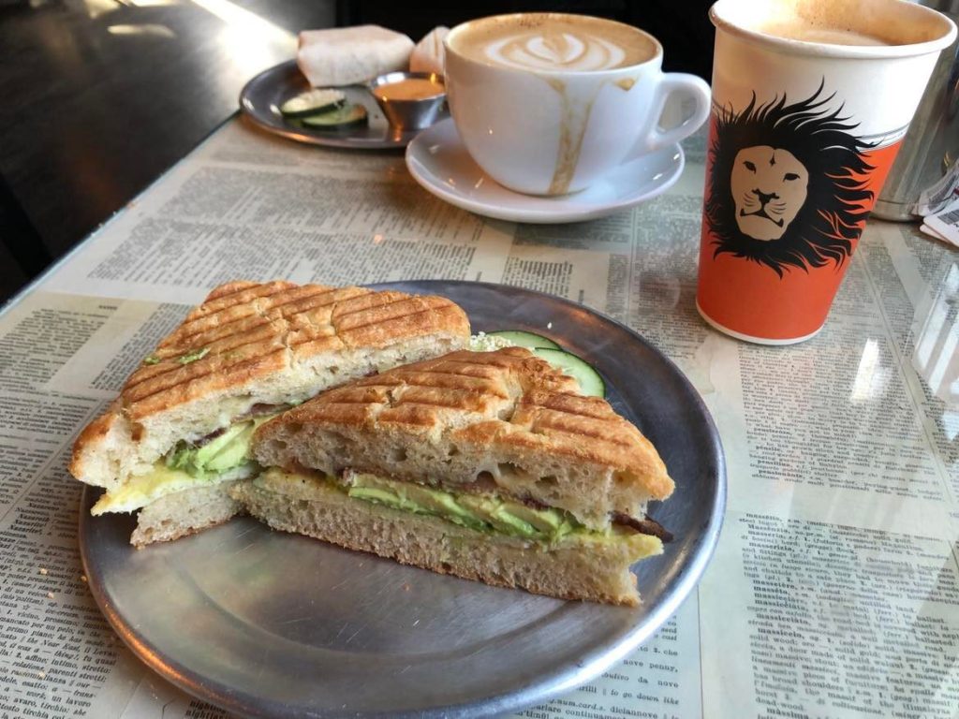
Prompt: how far away is the metal plate at (293,83) from the camera in this shot
A rough figure will do.
Response: About 680 mm.

Prompt: Distance of the white ceramic dish at (505,203) from the lens? A rough figure will do.
Response: It's about 493 mm away.

Prompt: How much is the distance from the sandwich half at (468,474) to the green avocado at (465,507)? A rough figure will do.
Response: Straight line: 13 mm.

